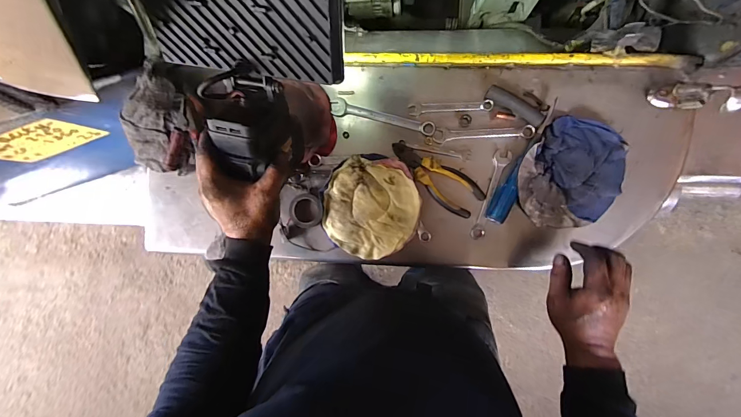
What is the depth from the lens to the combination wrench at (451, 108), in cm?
52.8
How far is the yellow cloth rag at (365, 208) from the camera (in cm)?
53.8
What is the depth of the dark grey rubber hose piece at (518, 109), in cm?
52.1
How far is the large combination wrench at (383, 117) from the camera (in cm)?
53.9
